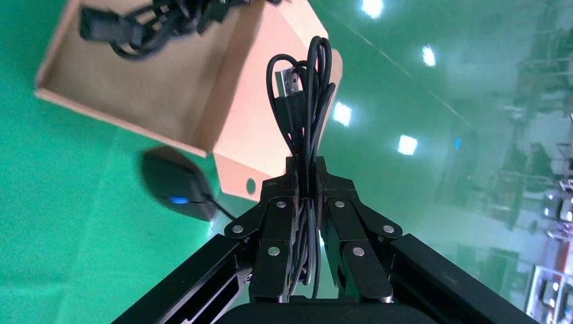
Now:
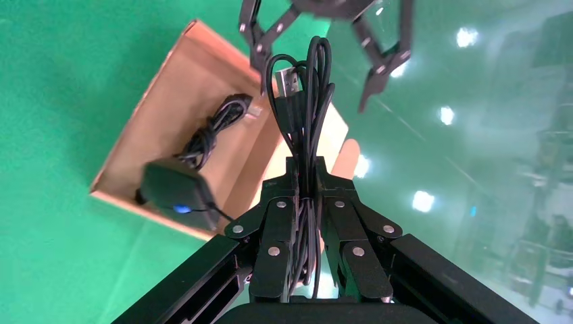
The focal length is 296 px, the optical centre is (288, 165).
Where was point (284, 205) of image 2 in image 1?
on the gripper
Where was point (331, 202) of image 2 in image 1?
on the gripper
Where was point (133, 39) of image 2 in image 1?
out of view
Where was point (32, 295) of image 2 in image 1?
out of view
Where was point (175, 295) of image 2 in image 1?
on the gripper
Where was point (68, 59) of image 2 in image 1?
out of view
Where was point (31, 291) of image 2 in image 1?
out of view
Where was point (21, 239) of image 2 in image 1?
out of view
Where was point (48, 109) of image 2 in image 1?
out of view
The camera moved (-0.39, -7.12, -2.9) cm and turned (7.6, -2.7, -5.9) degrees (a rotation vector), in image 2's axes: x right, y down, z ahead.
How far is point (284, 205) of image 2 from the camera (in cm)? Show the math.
In image 1: it moves with the camera, so can't triangulate
Depth by eye ≈ 11.3 cm
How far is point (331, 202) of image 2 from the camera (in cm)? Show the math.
In image 1: it moves with the camera, so can't triangulate
Depth by eye ≈ 11.4 cm
